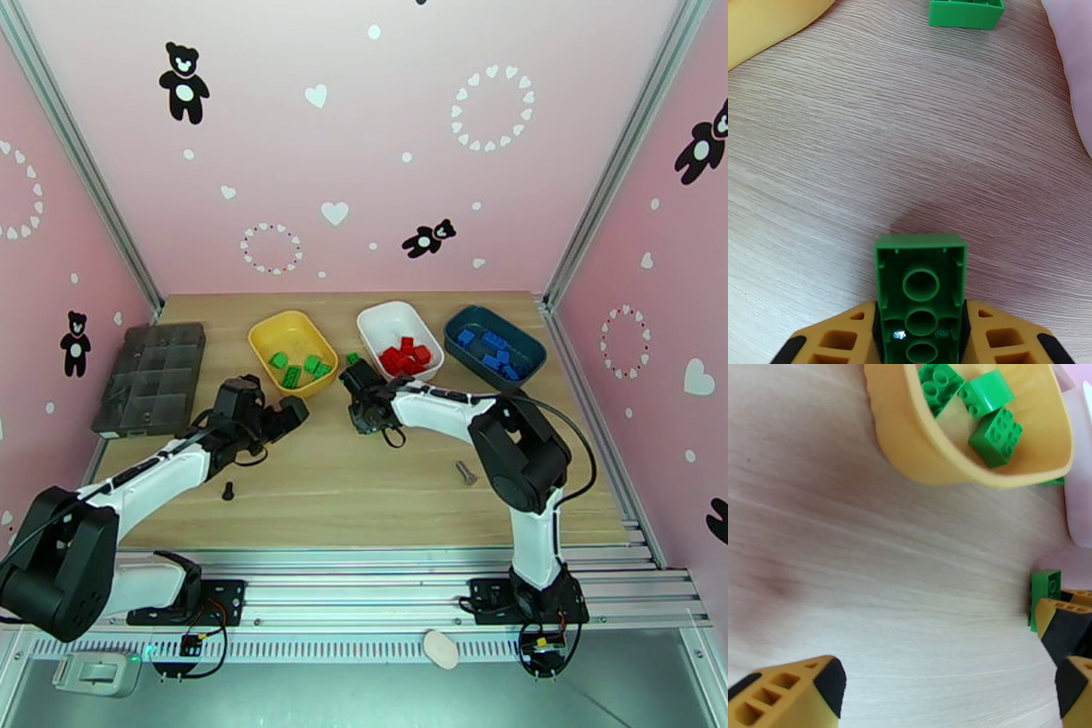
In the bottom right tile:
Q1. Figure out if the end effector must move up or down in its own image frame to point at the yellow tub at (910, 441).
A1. up

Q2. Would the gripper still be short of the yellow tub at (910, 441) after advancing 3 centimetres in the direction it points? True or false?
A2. True.

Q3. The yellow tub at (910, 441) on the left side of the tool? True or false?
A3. True.

